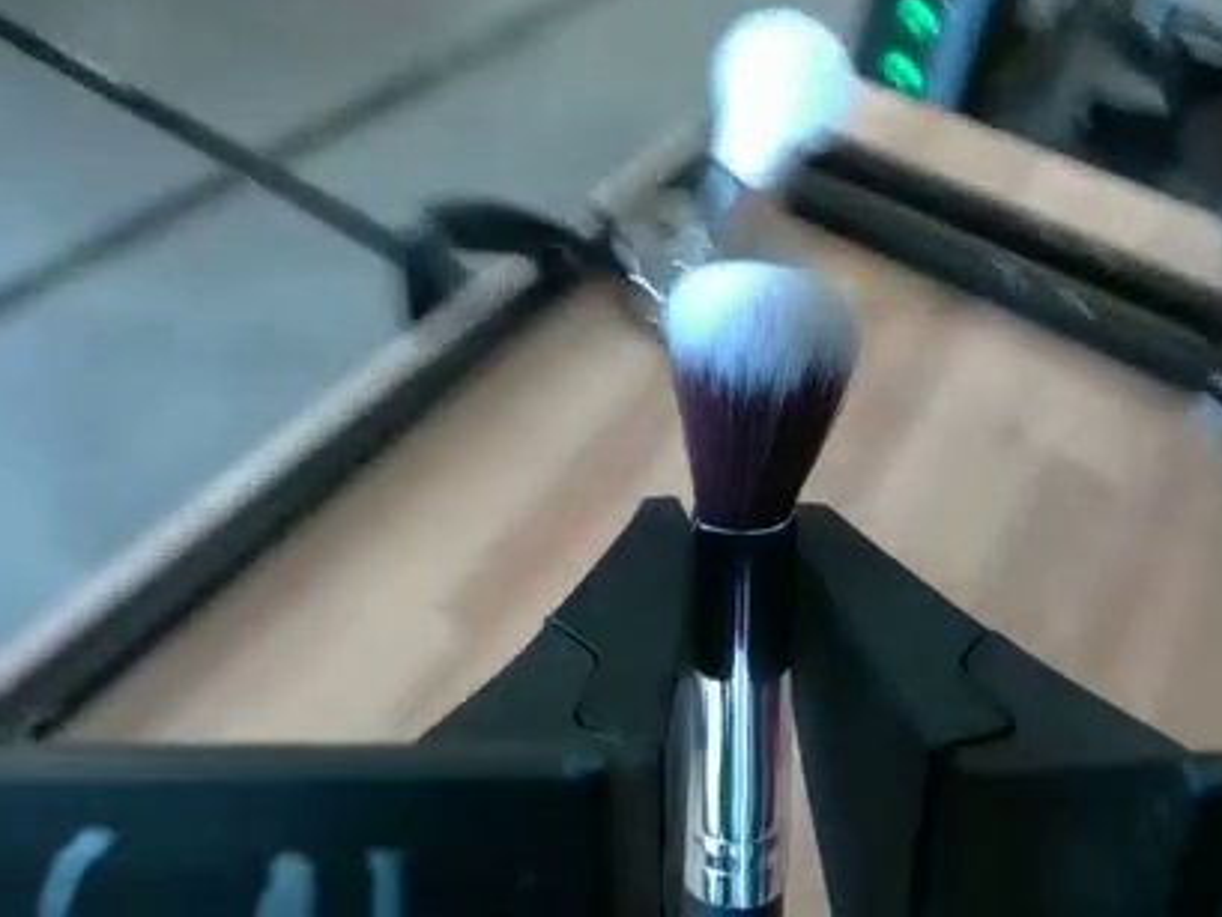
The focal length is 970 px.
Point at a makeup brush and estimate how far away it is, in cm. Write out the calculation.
Position in the image: (781, 61)
Opposite edges: (711, 86), (799, 161)
Span in the image = sqrt((799 - 711)^2 + (161 - 86)^2) = 116 px
Real span: about 5.3 cm
Depth = focal length * real span / span in the image = 970 * 5.3 / 116 = 44.3 cm
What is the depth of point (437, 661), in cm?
35.9
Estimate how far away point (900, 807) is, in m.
0.069
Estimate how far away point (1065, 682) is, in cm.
6.7
